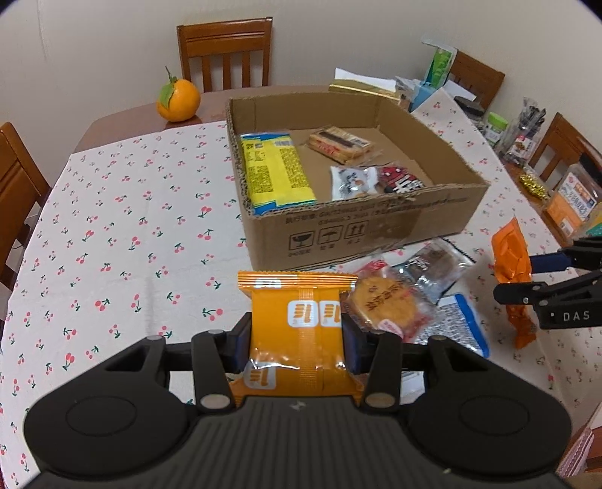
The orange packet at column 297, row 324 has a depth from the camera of 0.136m.
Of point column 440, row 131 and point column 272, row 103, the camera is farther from point column 440, row 131.
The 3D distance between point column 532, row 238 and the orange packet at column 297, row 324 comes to 0.405m.
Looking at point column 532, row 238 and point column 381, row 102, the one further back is point column 381, row 102.
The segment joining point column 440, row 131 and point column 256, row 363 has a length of 0.553m.
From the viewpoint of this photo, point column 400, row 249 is 0.280m away.
